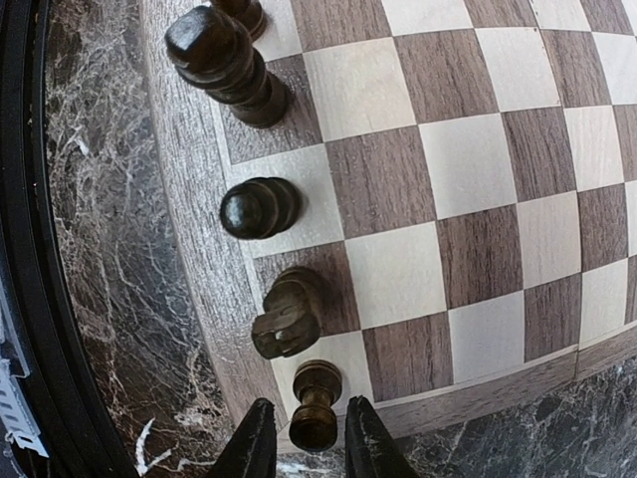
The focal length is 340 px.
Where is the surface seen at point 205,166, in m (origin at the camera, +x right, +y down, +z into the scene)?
(-0.033, -0.024, 0.105)

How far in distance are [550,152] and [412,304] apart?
72mm

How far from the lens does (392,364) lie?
110 millimetres

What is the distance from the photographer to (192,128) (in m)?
0.103

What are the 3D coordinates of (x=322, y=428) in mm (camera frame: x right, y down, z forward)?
(4, 50, 82)

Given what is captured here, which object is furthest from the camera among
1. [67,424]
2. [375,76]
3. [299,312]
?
[67,424]

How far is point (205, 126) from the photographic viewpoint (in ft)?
0.337

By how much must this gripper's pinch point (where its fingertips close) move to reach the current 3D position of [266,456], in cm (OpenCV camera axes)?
(-1.2, 0.8, -1.2)

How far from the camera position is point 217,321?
11.2 centimetres

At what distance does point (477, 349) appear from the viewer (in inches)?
4.23

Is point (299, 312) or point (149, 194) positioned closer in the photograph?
point (299, 312)

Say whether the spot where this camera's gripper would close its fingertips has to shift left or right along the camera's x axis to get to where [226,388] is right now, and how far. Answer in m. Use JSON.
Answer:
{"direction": "left", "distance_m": 0.031}

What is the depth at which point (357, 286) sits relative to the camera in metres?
0.107

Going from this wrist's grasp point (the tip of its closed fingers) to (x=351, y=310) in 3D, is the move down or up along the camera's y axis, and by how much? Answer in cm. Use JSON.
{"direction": "up", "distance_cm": 2.9}

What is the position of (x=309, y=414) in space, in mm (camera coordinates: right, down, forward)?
(0, 47, 84)

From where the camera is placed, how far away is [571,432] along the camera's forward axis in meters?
0.139

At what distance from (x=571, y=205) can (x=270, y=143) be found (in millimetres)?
108

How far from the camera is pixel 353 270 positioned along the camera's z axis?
106mm

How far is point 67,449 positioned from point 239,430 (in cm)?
19.8

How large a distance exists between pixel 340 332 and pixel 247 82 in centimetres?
8.0

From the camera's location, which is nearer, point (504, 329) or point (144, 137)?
point (504, 329)

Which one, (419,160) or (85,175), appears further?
(85,175)

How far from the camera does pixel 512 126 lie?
9.5 cm

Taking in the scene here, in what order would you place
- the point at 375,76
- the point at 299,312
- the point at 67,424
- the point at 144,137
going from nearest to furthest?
the point at 299,312 → the point at 375,76 → the point at 144,137 → the point at 67,424

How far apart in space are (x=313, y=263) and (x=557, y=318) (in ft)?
0.314

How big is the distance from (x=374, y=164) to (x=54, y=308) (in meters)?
0.172

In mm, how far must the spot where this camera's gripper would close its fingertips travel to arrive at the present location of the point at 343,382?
22
